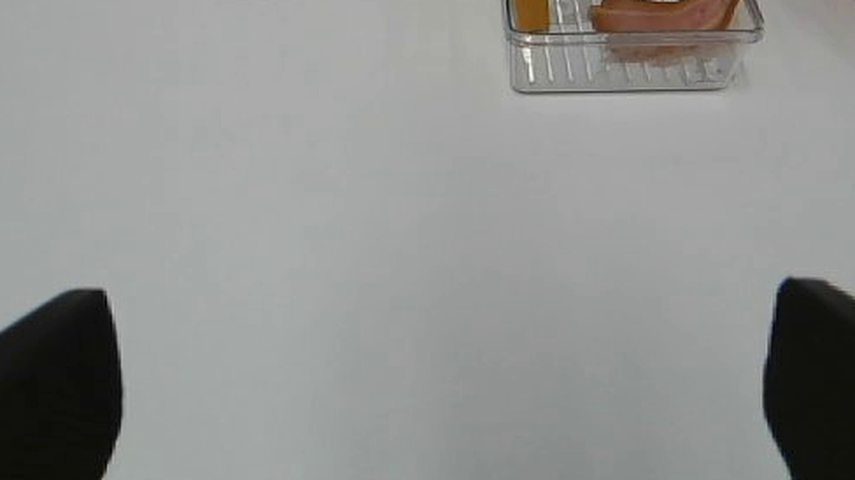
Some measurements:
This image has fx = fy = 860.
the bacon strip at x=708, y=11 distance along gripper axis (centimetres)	37.8
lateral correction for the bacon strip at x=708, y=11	right
